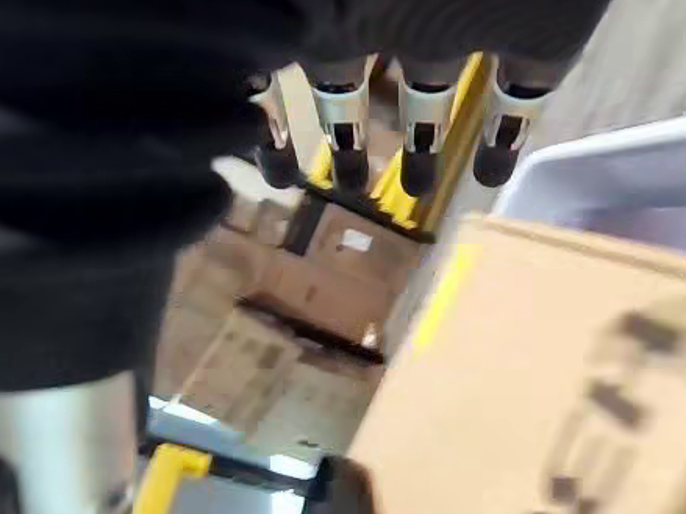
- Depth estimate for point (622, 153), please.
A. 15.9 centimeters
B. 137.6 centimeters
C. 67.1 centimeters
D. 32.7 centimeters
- D
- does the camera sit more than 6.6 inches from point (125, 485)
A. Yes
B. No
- B
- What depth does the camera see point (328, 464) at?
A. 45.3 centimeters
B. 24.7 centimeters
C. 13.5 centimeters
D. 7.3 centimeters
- A
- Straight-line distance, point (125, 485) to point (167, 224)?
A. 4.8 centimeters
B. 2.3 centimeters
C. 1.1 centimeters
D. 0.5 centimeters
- A
